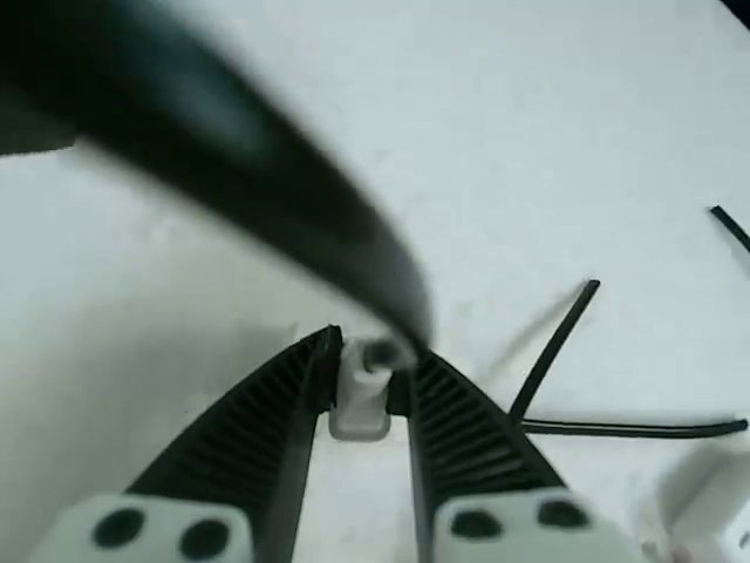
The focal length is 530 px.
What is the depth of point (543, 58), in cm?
27.3
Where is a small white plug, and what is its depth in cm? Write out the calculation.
Location: (356, 405)
Endpoints: (363, 441), (382, 337)
Size in pixels = sqrt((382 - 363)^2 + (441 - 337)^2) = 106 px
True size ≈ 2.6 cm
Distance = focal length * true size / size in pixels = 530 * 2.6 / 106 = 13.0 cm
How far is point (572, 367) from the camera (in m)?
0.21
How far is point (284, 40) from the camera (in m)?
0.24
